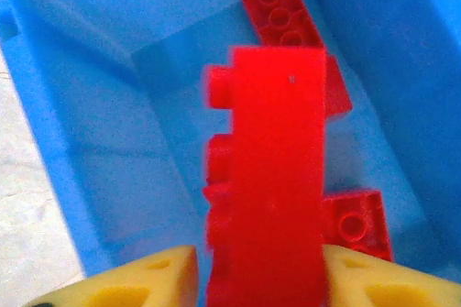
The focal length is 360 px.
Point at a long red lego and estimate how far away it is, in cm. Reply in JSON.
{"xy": [271, 183], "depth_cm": 7.6}
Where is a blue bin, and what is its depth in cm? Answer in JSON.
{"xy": [55, 137], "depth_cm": 12.3}
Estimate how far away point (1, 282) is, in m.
0.233
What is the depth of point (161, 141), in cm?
22.4
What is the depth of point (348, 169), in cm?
22.2
